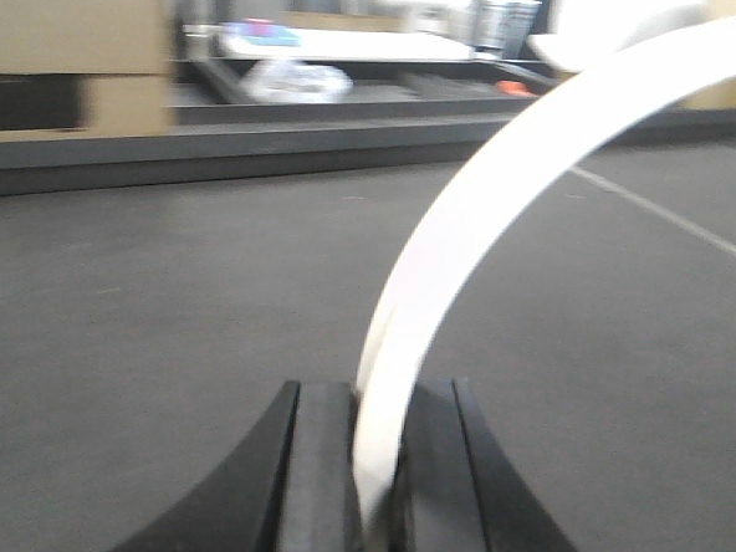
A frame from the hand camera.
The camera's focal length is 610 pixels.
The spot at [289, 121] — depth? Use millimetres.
Around 1177 mm.
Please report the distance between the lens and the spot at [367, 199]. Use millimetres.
Around 949 mm.
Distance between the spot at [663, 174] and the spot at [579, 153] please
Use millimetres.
Around 1281 mm.
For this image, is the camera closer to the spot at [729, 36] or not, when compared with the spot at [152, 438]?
Yep.
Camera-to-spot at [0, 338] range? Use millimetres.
Around 595 mm.
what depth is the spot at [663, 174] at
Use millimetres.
Around 1233 mm.
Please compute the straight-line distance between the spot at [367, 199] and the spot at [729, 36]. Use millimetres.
Around 862 mm.
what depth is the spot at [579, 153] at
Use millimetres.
Around 93 mm.
